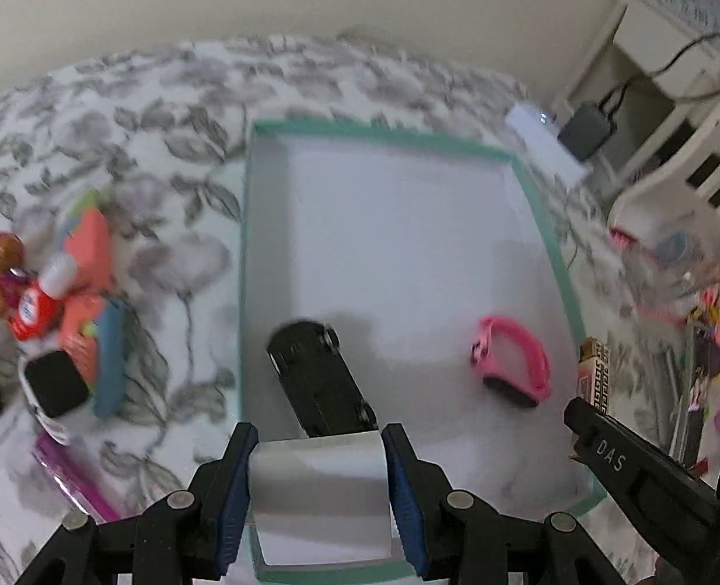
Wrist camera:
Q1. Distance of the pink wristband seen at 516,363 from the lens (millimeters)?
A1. 228 mm.

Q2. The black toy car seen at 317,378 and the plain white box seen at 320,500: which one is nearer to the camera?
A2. The plain white box.

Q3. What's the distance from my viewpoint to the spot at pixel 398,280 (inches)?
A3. 9.2 in.

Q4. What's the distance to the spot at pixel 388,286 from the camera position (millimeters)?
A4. 231 mm.

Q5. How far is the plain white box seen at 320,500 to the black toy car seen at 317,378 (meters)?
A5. 0.082 m.

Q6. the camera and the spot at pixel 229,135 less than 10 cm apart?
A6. No.

